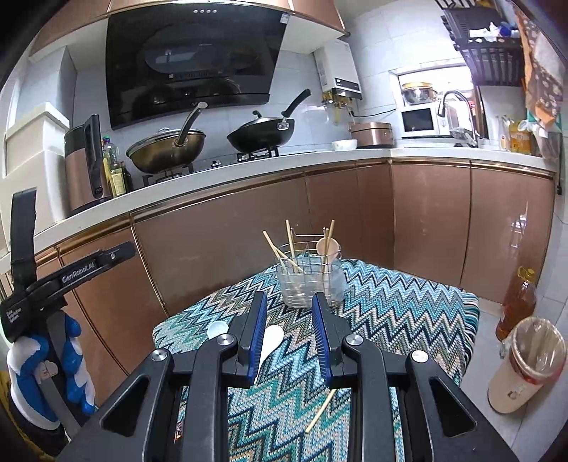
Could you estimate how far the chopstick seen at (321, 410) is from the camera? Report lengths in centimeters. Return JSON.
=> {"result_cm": 23.6}
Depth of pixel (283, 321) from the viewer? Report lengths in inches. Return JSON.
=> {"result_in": 17.9}
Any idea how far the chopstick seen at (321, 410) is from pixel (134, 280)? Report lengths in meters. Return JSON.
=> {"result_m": 0.537}
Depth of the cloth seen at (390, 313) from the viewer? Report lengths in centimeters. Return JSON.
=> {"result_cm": 40.9}
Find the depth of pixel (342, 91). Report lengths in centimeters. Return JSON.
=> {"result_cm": 129.3}
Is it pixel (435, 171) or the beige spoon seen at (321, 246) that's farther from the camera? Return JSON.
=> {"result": "pixel (435, 171)"}
